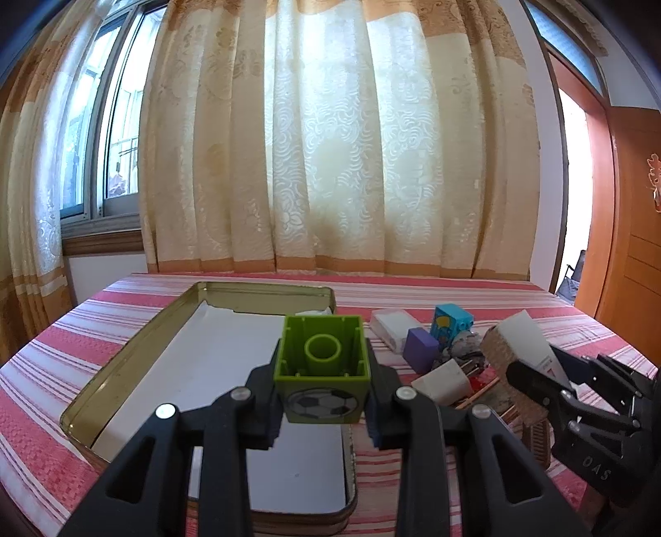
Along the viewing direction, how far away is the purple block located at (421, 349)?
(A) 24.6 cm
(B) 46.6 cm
(A)
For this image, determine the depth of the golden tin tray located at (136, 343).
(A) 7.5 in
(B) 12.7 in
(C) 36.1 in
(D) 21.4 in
(A)
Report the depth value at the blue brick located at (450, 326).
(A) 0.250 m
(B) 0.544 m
(A)
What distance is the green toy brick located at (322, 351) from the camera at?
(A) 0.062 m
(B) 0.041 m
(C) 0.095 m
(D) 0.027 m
(C)
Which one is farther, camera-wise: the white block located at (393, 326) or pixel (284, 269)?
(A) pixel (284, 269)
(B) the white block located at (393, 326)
(A)
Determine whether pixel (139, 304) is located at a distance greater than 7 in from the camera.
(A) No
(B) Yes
(B)
